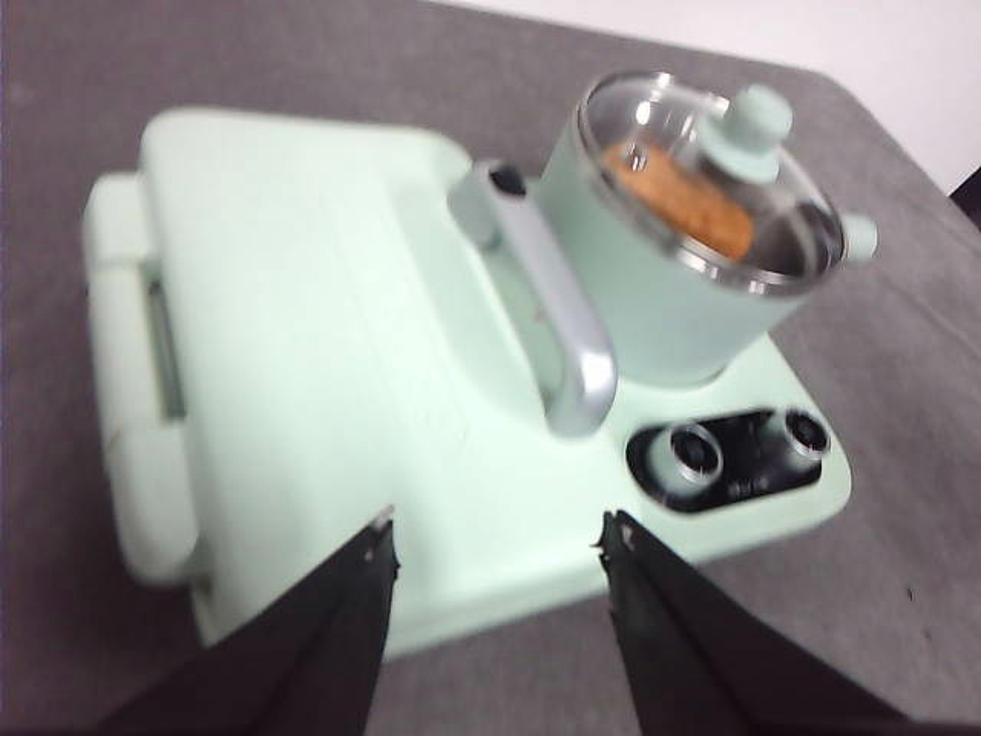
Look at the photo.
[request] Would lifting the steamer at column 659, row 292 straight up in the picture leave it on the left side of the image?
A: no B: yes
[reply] A
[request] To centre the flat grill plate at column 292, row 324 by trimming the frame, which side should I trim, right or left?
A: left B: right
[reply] B
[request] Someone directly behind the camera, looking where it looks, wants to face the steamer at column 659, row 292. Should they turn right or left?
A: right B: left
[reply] A
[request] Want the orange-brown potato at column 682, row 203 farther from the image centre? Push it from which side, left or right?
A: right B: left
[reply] B
